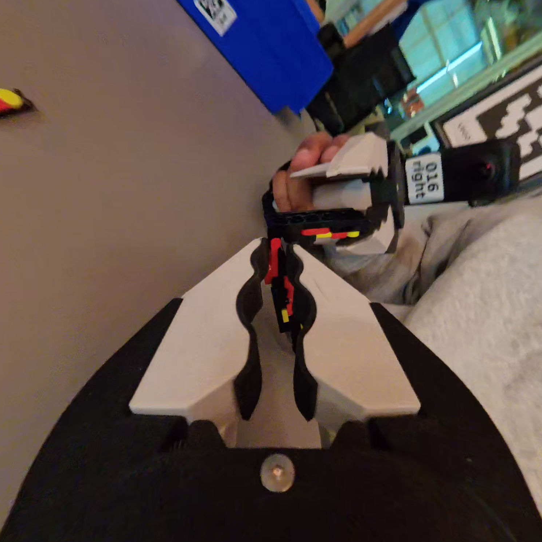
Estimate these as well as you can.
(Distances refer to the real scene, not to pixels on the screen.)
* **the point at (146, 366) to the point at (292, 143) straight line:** 0.44 m
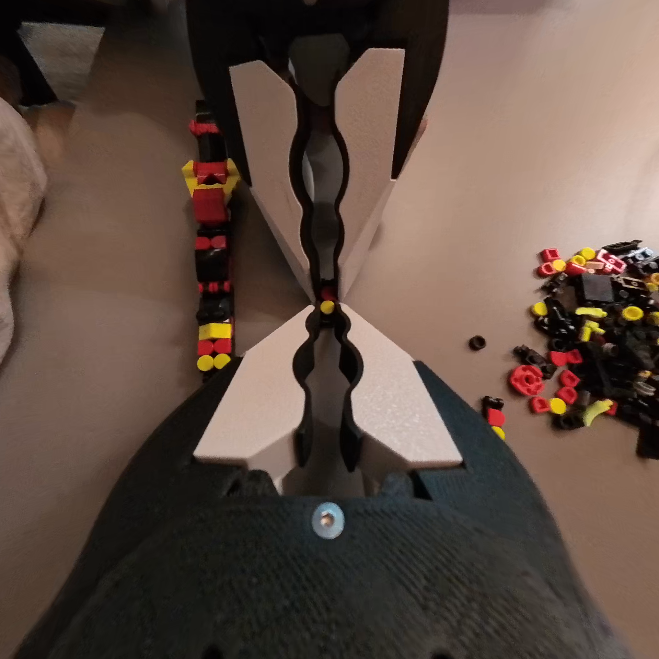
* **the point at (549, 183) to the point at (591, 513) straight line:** 0.19 m
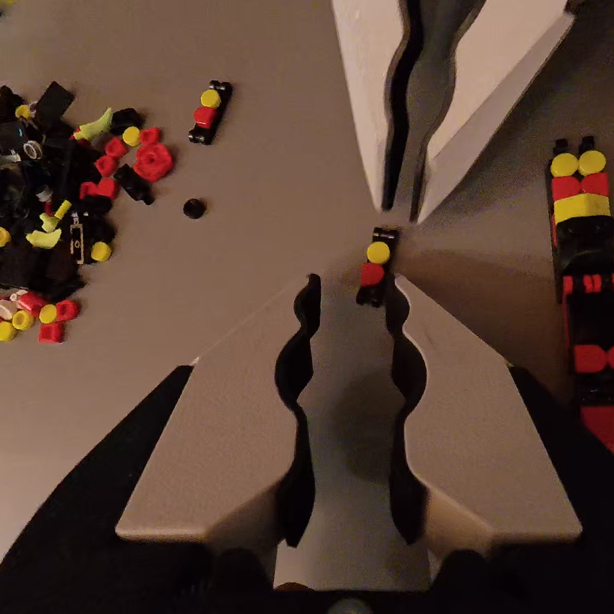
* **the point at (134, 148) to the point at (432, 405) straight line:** 0.18 m
